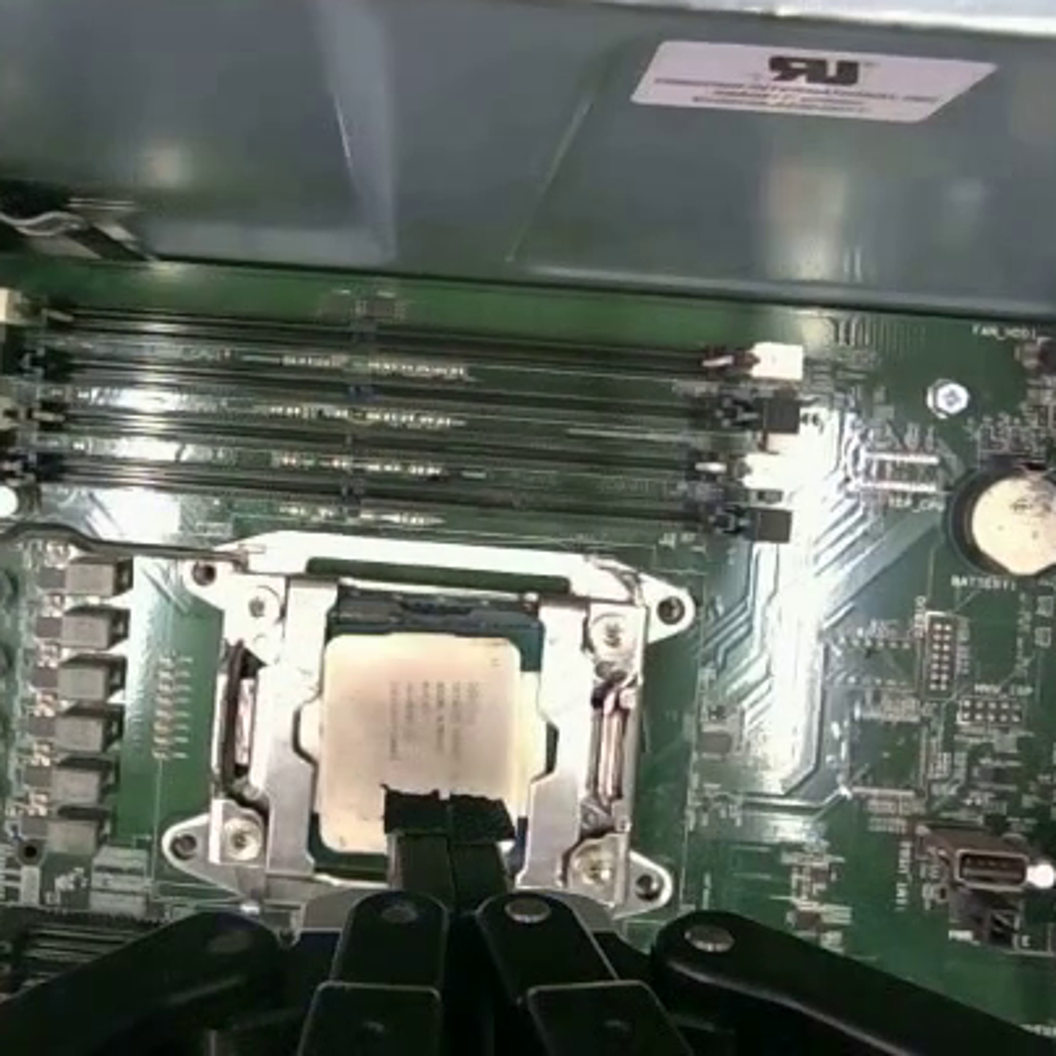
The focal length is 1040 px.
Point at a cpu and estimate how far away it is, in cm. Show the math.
Position in the image: (424, 717)
Edge pixels: (320, 743), (531, 743)
Size in pixels = 531 - 320 = 211 px
Actual size ~ 4.2 cm
Distance = focal length * actual size / size in pixels = 1040 * 4.2 / 211 = 20.7 cm
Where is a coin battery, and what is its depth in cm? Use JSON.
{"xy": [1015, 516], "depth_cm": 20.2}
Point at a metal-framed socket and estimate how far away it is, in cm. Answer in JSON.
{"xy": [241, 722], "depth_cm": 20.6}
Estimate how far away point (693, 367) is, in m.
0.207
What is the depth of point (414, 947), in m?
0.102
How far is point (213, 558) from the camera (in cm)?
21.0
